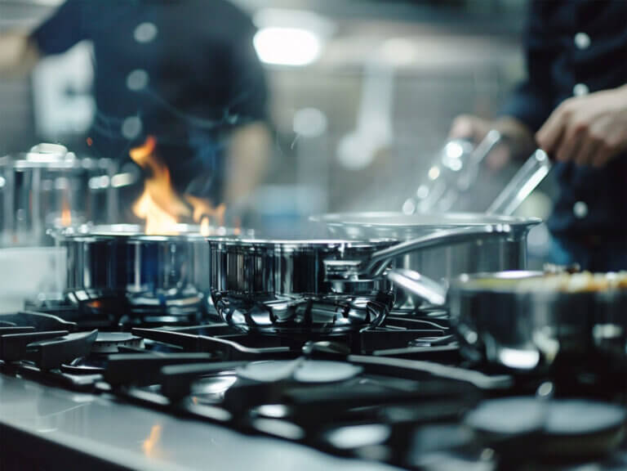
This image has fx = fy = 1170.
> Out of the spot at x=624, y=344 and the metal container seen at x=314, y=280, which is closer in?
The spot at x=624, y=344
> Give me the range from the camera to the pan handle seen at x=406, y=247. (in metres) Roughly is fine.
1.08 metres
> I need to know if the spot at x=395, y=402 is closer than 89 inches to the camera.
Yes
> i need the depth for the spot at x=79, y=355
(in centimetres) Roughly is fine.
116 centimetres
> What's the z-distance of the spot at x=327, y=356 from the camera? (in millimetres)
1051 millimetres
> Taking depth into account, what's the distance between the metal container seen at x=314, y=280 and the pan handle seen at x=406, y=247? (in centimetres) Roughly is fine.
11 centimetres
